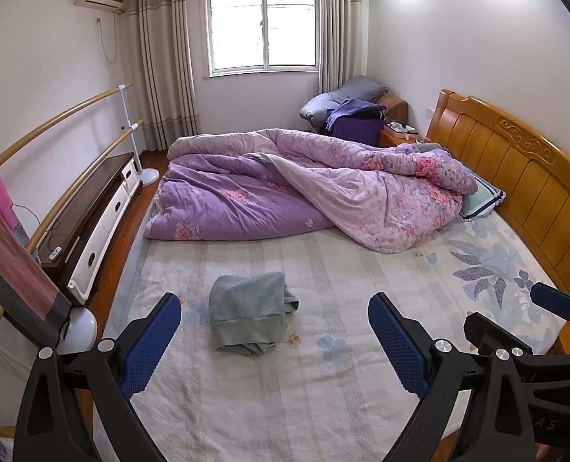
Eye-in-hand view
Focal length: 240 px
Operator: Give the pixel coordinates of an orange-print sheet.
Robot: No orange-print sheet in this image
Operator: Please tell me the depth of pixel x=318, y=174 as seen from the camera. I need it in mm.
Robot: 1030
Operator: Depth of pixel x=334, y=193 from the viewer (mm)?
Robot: 979
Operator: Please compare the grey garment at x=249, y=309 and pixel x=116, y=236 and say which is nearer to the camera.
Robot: grey garment at x=249, y=309
